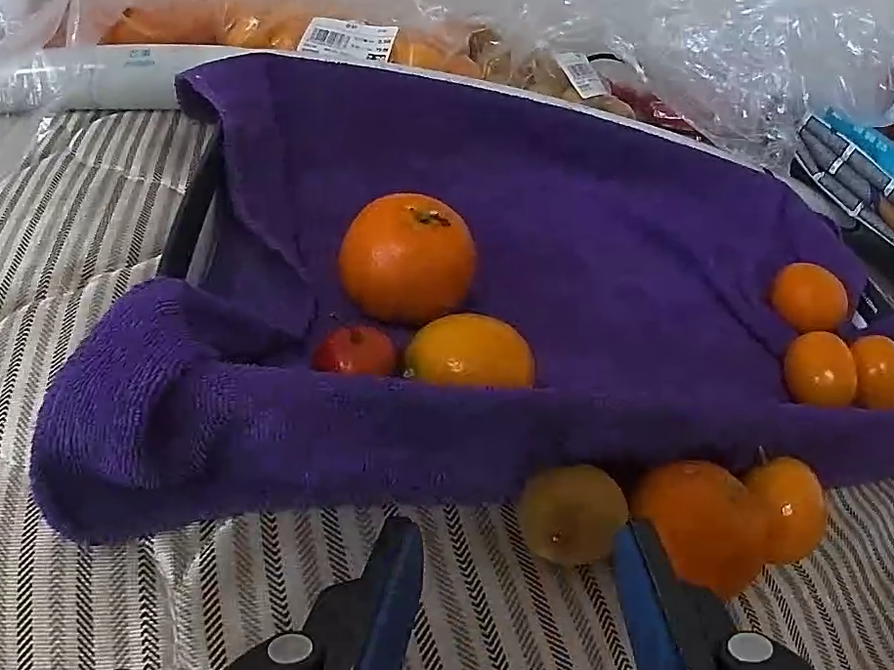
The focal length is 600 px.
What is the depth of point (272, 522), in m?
0.13
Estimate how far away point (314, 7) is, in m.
0.31
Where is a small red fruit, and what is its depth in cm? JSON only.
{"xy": [358, 349], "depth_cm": 14.9}
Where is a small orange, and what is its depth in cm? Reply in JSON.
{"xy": [819, 361], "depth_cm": 22.3}
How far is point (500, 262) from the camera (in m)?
0.23
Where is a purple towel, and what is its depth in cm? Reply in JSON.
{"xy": [628, 251], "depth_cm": 26.8}
